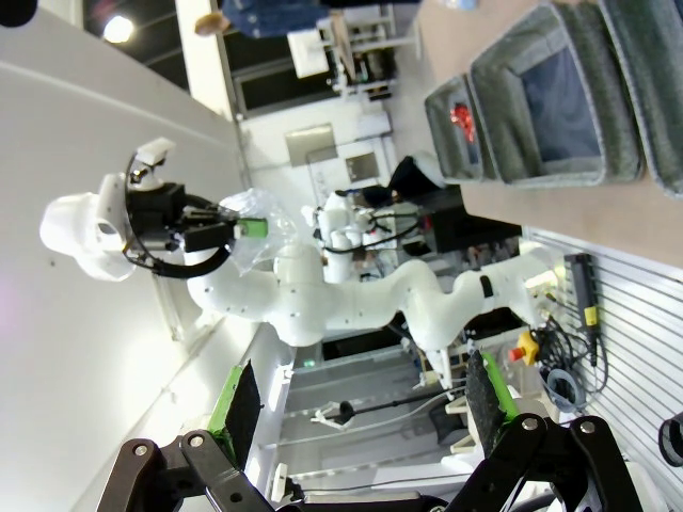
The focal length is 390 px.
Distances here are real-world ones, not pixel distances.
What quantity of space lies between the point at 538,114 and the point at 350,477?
3550 mm

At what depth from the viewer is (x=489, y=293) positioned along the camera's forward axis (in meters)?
0.900

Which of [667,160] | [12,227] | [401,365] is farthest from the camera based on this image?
[401,365]

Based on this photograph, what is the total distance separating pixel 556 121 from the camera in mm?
503

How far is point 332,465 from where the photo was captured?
3528 millimetres

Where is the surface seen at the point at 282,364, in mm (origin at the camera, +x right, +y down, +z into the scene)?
(-870, 1488, 5746)

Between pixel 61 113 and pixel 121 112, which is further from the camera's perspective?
pixel 121 112

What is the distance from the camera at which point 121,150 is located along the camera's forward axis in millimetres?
2557

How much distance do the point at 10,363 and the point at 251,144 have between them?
5897mm

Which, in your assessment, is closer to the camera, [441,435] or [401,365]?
[441,435]

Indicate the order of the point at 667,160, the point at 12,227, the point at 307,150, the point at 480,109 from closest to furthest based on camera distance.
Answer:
1. the point at 667,160
2. the point at 480,109
3. the point at 12,227
4. the point at 307,150

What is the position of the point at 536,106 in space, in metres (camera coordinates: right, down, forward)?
(0.318, -0.259, 0.544)

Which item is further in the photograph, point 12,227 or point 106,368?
point 106,368

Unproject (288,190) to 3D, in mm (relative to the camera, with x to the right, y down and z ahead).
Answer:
(-882, -1292, 6624)

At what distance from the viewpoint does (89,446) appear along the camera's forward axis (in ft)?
5.029

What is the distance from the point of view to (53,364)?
1482 millimetres

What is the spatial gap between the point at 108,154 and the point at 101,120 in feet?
0.882

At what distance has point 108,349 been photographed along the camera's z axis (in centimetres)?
197.4

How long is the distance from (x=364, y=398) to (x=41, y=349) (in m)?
3.932

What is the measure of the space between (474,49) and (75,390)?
84.09 inches

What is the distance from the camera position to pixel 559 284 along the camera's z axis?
85.4 centimetres

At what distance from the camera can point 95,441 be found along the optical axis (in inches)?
62.84

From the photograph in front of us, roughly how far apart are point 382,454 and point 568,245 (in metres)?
3.344
